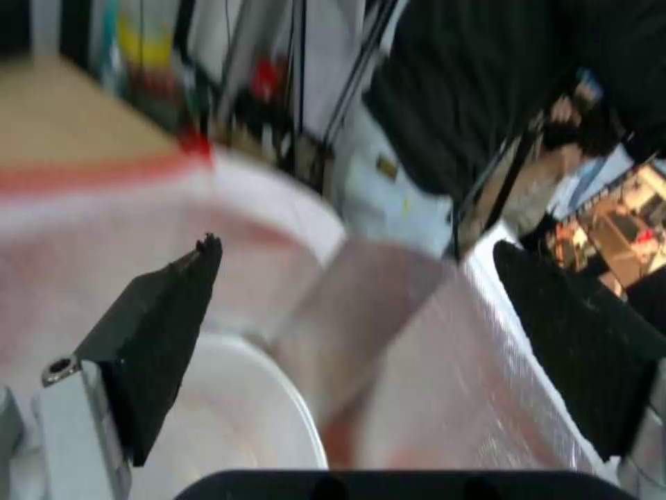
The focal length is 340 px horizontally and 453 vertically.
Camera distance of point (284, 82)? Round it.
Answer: Roughly 229 cm
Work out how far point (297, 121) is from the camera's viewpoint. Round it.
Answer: Roughly 235 cm
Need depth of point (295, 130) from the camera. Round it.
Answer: Roughly 227 cm
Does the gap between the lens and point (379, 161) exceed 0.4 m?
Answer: Yes
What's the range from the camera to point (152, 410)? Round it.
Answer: Roughly 8 cm
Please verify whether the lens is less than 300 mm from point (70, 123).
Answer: No
